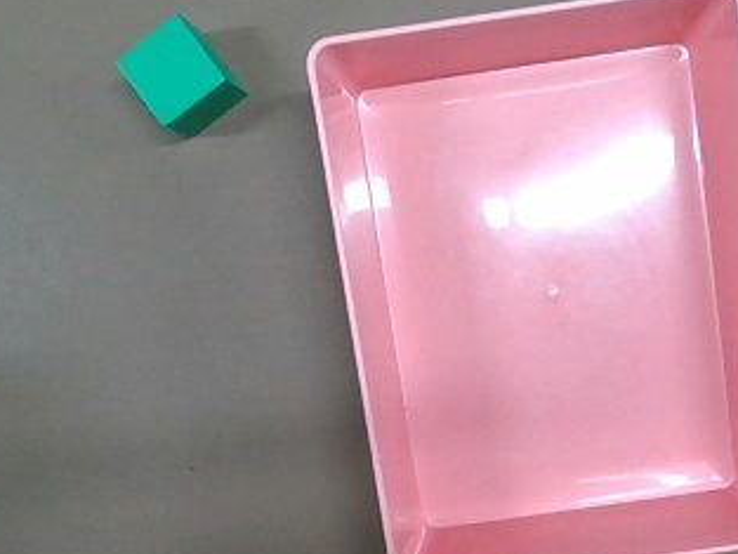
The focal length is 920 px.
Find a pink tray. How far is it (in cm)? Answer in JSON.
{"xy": [545, 175], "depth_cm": 59.7}
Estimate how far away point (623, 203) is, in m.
0.599
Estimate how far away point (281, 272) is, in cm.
61.1
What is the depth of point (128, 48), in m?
0.589
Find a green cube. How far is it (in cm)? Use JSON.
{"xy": [173, 69], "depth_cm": 54.4}
